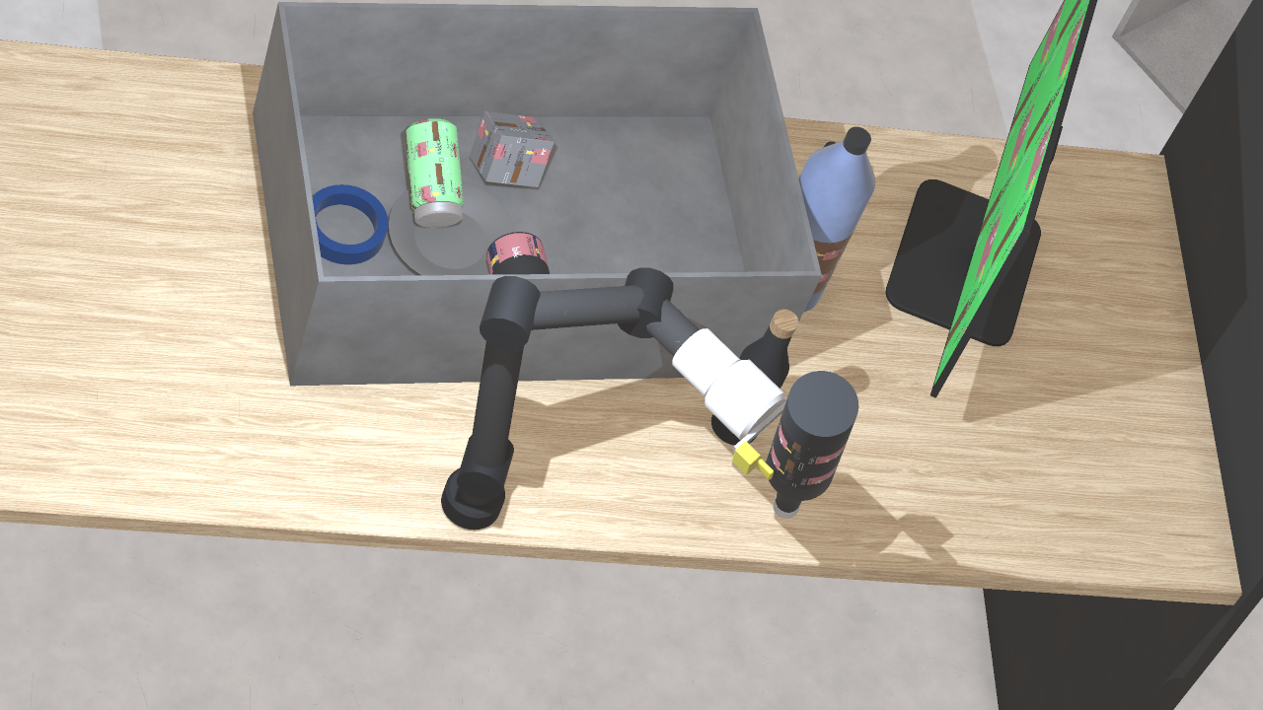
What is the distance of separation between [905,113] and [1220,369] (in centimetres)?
138.7

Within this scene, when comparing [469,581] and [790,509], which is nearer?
[790,509]

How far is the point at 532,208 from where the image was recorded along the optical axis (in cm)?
415.5

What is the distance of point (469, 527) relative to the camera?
12.709 ft

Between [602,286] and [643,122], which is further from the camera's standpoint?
[643,122]

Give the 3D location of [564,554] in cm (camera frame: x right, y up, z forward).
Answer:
(-7.8, -23.4, 391.3)

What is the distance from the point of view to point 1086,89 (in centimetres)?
562.6

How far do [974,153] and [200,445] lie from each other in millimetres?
1140

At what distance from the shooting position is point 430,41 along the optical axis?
13.344 ft

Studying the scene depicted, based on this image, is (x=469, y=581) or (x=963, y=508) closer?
(x=963, y=508)

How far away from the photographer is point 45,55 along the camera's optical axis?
411.4 cm

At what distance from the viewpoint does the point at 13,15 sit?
17.021 feet

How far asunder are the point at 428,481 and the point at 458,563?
0.941m

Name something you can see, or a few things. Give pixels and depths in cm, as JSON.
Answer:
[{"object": "monitor", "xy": [991, 233], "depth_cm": 405.3}, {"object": "bottle", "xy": [810, 439], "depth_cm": 353.3}]

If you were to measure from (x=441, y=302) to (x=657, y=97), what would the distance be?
551 millimetres

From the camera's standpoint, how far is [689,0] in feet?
18.136

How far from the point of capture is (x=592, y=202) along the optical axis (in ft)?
13.722

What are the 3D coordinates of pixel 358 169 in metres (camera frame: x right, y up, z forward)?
(-0.337, 0.230, 4.126)
